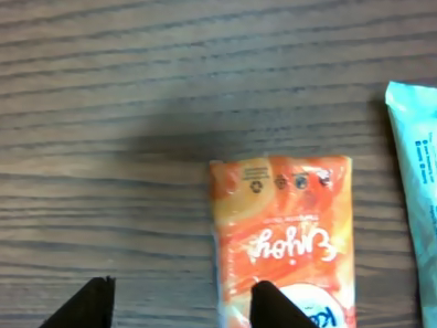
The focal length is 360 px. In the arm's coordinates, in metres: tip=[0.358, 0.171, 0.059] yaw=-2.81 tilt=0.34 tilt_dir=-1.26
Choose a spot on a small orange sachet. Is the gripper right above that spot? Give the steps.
Small orange sachet: pixel (281, 234)
Where the gripper would land: (183, 232)
Gap right in the picture: about 0.037 m
Gap up in the picture: about 0.006 m
Picture right, in the arm's axes = (cos(yaw), sin(yaw)) = (cos(-2.81), sin(-2.81)) = (-0.946, -0.326)
Picture up, in the arm's axes = (-sin(yaw), cos(yaw)) = (0.326, -0.946)
Move = gap right * picture right + gap up * picture up = 0.037 * (-0.946, -0.326) + 0.006 * (0.326, -0.946) = (-0.033, -0.018) m
Goal = tip + move = (0.358, 0.171) + (-0.033, -0.018) = (0.325, 0.153) m
Distance to move = sqrt((-0.033)^2 + (-0.018)^2) = 0.038 m
Lined up (within 0.02 m)? 0.038 >= 0.02, so no
